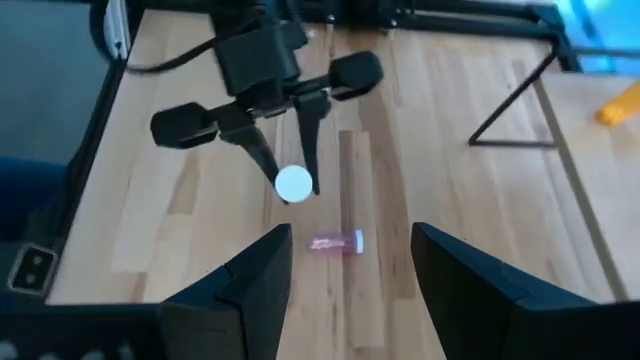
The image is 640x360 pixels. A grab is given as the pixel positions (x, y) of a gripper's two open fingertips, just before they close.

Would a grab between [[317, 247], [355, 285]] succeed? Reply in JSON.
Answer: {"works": false, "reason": "misses"}

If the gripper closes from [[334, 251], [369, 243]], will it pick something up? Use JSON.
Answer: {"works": true}

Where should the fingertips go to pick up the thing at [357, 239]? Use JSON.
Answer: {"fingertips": [[349, 219], [355, 271]]}

